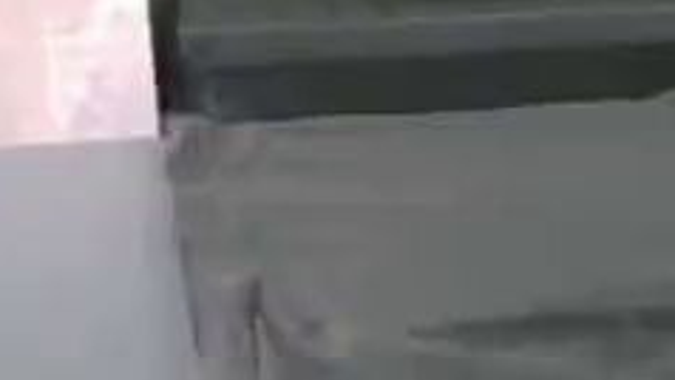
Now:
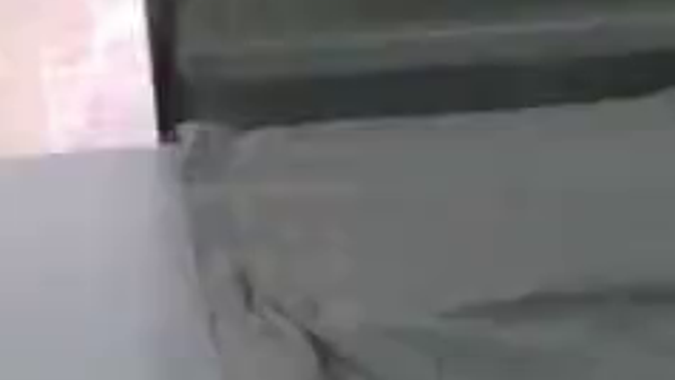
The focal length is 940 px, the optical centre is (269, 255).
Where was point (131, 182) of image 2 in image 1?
[128, 178]
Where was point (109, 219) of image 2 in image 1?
[104, 217]
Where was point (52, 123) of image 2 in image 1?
[52, 97]
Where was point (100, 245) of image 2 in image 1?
[94, 245]
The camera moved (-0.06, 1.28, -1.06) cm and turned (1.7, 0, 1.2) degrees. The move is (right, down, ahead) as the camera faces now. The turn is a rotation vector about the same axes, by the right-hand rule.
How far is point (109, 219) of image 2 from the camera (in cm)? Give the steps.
Same point in image 1: (104, 217)
Lens distortion: small
Corrected for the turn = (104, 217) rotated by (-1.7, 0, -1.2) degrees = (104, 248)
Parallax in y = 248 - 219 = 29 px
Pixels from centre = 248 - 255 = -7 px
Depth = (focal length × move down - pixels from centre × move ahead) / parallax = (940 × 1.28 - (-7) × (-1.06)) / 29 = (1203.2 - 7.42) / 29 = 1195.78 / 29 = 41.2 cm
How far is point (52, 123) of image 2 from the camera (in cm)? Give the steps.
Same point in image 1: (52, 97)
Lens distortion: small
Corrected for the turn = (52, 97) rotated by (-1.7, 0, -1.2) degrees = (50, 130)
Parallax in y = 130 - 123 = 7 px, too small to triangulate
Depth by eye ≈ 164.6 cm
